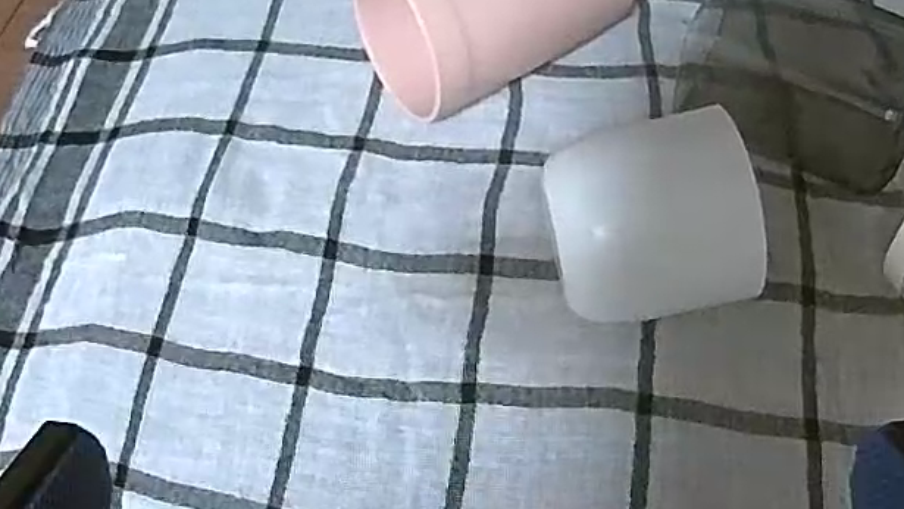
1. If the frosted white cup at (657,215) started tipping sideways toward the pink cup at (493,6), which side of the frosted white cup at (657,215), left or right as the camera sees it, would need a brace?
a: right
b: left
b
2. If a grasp were aimed at the exact centre of this view, on which side of the gripper would the frosted white cup at (657,215) be, left or right?
a: left
b: right
b
3. Cropping slivers off the image's upper edge, which object is lost sooner, the pink cup at (493,6) or the frosted white cup at (657,215)?
a: the frosted white cup
b: the pink cup
b
